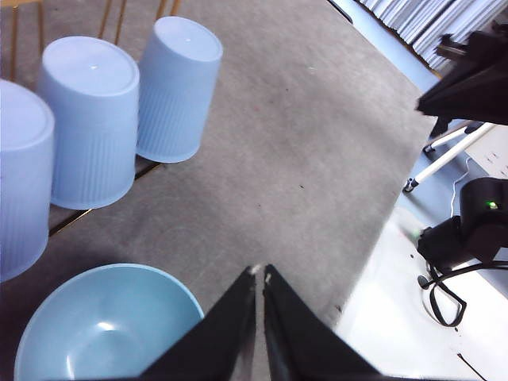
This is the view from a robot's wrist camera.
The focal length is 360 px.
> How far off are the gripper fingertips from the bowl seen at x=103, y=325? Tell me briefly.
From the fingertips, the distance to the bowl seen at x=103, y=325 comes to 8.4 inches.
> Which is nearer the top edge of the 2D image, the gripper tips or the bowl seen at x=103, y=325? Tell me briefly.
The gripper tips are closer to the top edge than the bowl seen at x=103, y=325.
